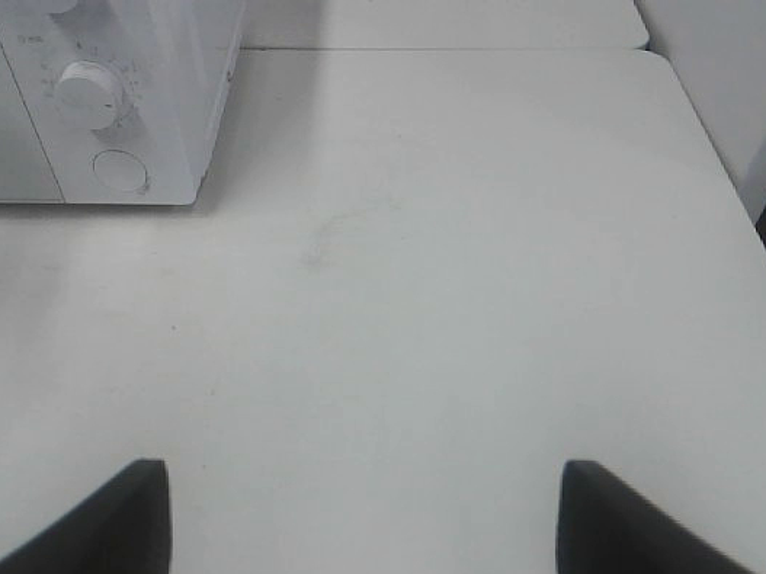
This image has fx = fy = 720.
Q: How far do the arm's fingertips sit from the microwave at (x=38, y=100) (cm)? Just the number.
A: 42.6
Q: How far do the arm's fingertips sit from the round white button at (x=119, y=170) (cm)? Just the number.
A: 43.1
